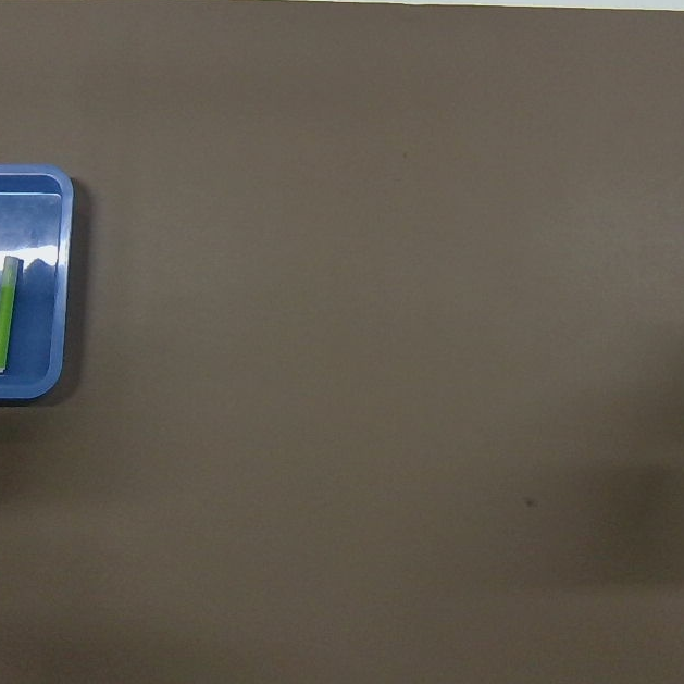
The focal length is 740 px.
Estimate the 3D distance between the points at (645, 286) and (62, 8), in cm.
79.4
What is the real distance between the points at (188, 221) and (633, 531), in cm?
63.2
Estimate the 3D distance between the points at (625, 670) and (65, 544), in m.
0.636
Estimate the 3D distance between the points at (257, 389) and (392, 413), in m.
0.158
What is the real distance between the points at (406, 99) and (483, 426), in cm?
40.8
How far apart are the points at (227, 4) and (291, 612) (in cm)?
72.7
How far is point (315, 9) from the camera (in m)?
0.930
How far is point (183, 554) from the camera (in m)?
0.831
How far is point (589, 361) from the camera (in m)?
0.875
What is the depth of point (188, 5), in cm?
92.6
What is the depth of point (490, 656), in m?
0.824
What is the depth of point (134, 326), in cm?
87.6
